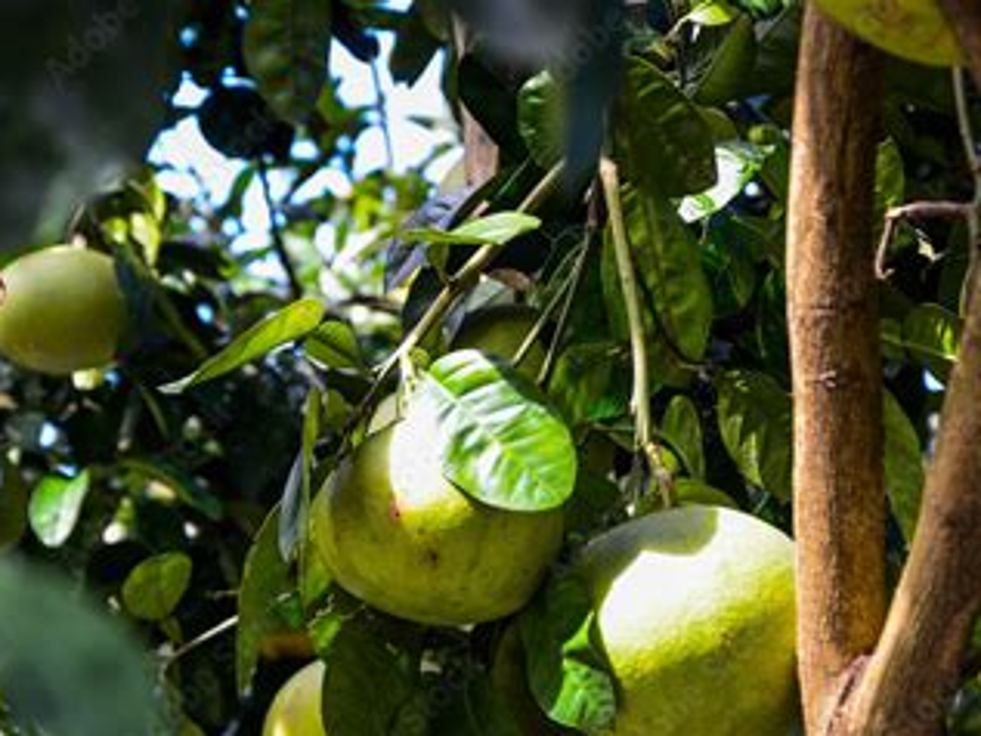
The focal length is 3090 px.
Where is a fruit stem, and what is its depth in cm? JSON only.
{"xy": [635, 332], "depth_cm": 155.1}
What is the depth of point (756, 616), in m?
1.46
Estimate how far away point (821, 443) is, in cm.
130.9
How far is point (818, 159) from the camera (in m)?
1.26
